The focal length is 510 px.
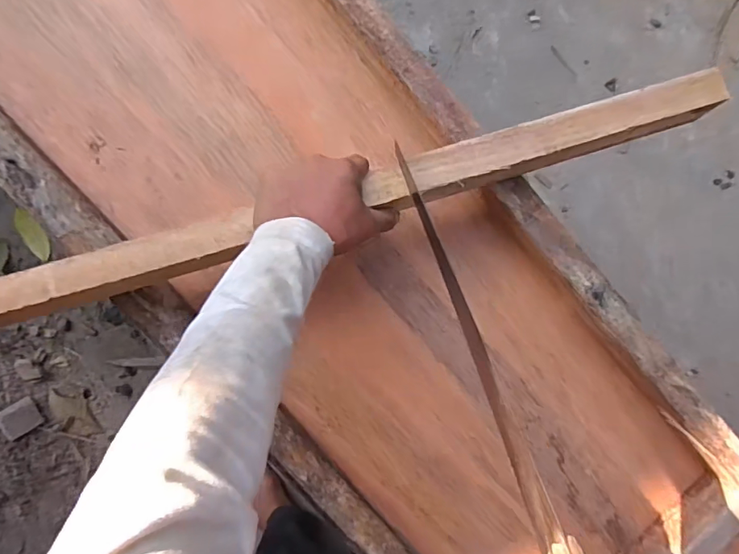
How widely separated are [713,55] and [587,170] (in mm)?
418

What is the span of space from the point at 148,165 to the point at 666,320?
1184 millimetres

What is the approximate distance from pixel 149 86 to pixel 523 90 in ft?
2.640

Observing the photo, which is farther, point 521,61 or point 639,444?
point 521,61

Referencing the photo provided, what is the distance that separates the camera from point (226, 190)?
570 mm

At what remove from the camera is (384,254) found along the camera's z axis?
594mm

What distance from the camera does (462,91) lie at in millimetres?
1079

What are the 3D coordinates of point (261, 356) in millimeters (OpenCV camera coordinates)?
(-70, 51, 329)

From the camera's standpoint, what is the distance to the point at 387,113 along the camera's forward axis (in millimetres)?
580

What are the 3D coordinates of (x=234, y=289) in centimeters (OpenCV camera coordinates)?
(-9.8, 0.9, 36.9)

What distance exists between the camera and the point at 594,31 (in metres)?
1.082

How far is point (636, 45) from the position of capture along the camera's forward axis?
110.2 cm

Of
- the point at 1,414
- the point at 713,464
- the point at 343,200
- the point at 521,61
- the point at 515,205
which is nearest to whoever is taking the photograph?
the point at 343,200

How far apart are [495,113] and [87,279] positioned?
0.896 meters

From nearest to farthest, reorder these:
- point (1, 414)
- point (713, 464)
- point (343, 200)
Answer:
point (343, 200) → point (713, 464) → point (1, 414)

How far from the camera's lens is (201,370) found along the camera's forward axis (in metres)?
0.300

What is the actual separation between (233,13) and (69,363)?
0.776 metres

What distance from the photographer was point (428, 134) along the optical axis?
1.887ft

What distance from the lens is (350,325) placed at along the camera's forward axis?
0.601 meters

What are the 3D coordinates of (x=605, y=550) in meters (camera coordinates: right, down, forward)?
(0.298, 0.344, 0.636)

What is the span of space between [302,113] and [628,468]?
58.8 cm

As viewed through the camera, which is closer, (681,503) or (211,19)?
(211,19)

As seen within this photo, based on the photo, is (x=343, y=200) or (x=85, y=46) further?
(x=85, y=46)
